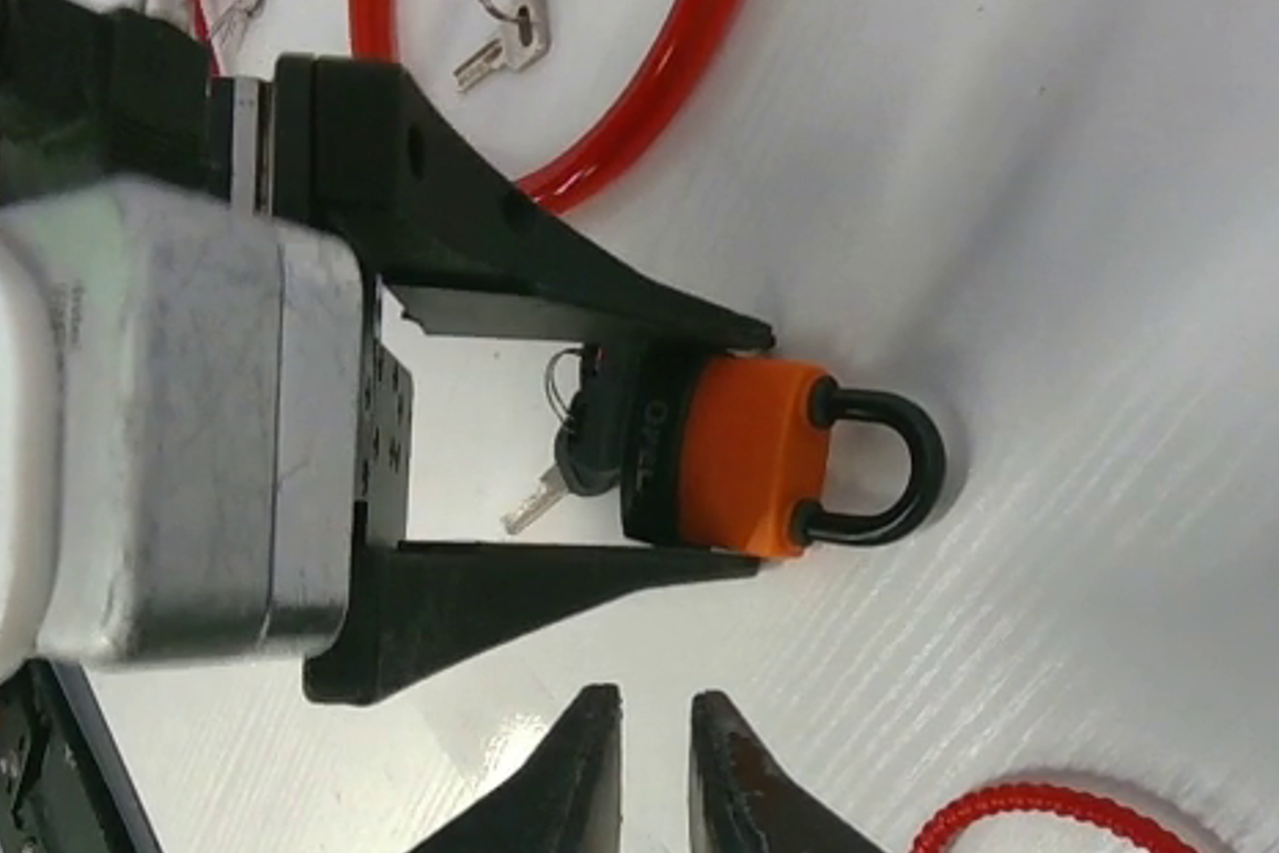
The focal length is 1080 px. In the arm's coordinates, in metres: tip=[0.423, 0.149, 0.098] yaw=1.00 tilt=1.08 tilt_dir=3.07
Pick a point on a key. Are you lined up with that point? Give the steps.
Key: pixel (520, 45)
Where the gripper would land, going straight down: (962, 674)
Offset right in the picture ~ -0.127 m
Offset up in the picture ~ 0.169 m
Picture right, in the arm's axes = (cos(yaw), sin(yaw)) = (cos(1.00), sin(1.00)) = (0.540, 0.841)
Picture up, in the arm's axes = (-sin(yaw), cos(yaw)) = (-0.841, 0.540)
Move = offset right * picture right + offset up * picture up = -0.127 * (0.540, 0.841) + 0.169 * (-0.841, 0.540) = (-0.211, -0.016) m
New position = tip + move = (0.423, 0.149) + (-0.211, -0.016) = (0.212, 0.133) m
Length of the move = sqrt((-0.211)**2 + (-0.016)**2) = 0.212 m
Lined up (within 0.02 m)? 0.212 >= 0.02, so no
